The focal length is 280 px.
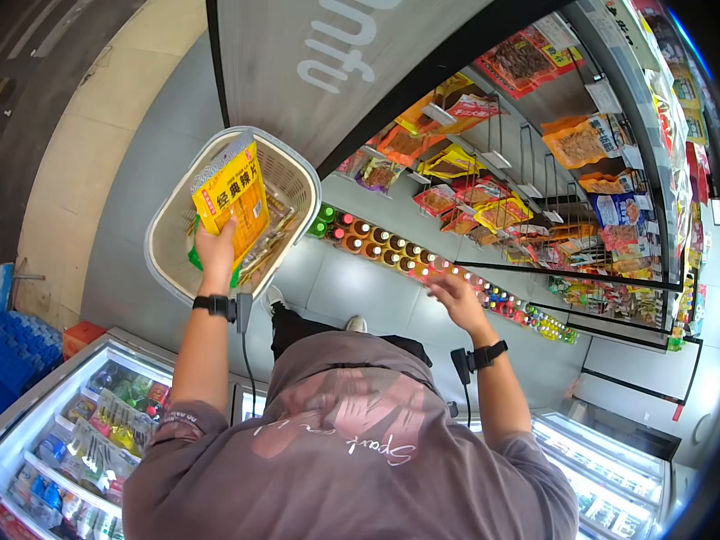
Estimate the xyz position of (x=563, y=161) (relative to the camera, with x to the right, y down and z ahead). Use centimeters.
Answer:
(62.2, -31.4, 61.4)

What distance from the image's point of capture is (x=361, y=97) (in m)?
0.39

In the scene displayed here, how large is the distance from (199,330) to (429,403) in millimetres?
353

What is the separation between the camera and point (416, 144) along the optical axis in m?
0.93

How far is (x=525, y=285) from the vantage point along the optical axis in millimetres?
1966

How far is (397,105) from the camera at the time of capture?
1.256ft

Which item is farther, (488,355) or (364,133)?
(364,133)

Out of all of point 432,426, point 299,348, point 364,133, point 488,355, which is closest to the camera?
point 432,426

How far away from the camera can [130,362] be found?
0.89 metres

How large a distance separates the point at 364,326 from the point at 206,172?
48.41 inches

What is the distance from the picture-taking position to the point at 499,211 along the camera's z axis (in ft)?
3.77

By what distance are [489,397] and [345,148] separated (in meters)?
0.60

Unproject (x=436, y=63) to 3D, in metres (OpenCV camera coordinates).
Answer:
(0.102, -0.249, 0.259)

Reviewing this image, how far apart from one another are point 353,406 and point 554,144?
791 mm

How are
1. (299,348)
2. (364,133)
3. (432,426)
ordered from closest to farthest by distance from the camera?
(432,426) → (364,133) → (299,348)

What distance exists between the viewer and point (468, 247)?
5.233 feet

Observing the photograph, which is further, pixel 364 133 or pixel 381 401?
pixel 364 133

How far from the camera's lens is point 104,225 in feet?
4.22

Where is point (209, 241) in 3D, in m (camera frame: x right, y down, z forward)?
(-0.256, -0.048, 0.420)

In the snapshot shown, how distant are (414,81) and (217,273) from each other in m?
0.42

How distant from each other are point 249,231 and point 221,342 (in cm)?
23.6

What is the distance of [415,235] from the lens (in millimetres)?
1430
